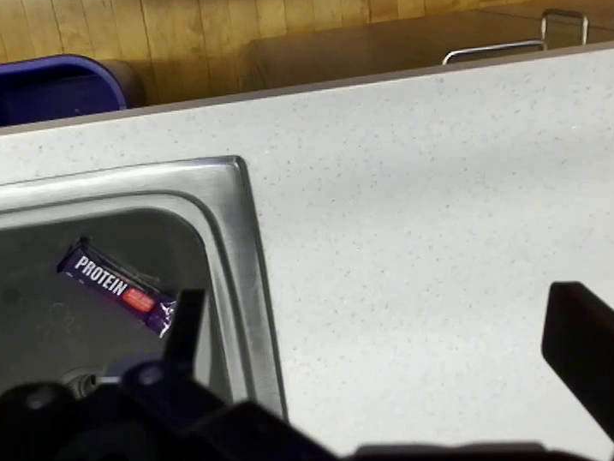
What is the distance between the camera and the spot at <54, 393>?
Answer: about 10.6cm
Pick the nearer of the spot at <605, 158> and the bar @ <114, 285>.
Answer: the spot at <605, 158>
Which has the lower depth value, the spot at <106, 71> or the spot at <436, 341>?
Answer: the spot at <436, 341>
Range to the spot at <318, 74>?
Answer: about 101.3cm
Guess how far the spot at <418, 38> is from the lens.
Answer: about 116.4cm
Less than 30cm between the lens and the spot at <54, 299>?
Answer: no
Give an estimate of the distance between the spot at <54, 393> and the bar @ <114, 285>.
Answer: about 59.3cm
